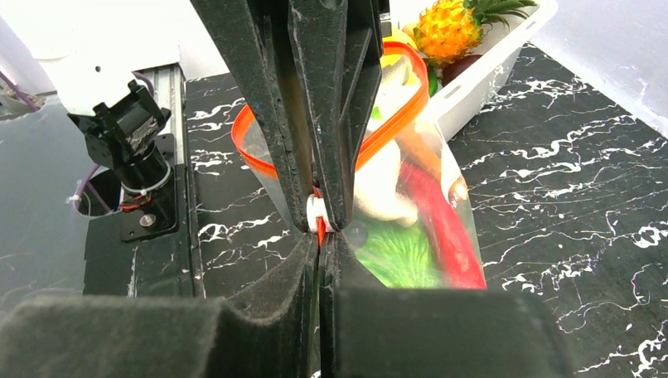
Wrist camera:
Estimate how far the point at (296, 337) lies from the point at (513, 181) in the physical scene. Give it in centimeters. 48.5 centimeters
is the point at (466, 79) further away than 90 centimeters from cam no
Depth to the point at (284, 267), please. Give it in centimeters. 10.5 centimeters
How far do you reckon the point at (284, 267) is from the point at (12, 287)? Give it in centimeters. 48.0 centimeters
The point at (178, 109) to the point at (82, 224), how far? Give it in centimeters. 25.3 centimeters
How far back from the lens is the point at (12, 287)? Give it in centimeters. 41.5 centimeters
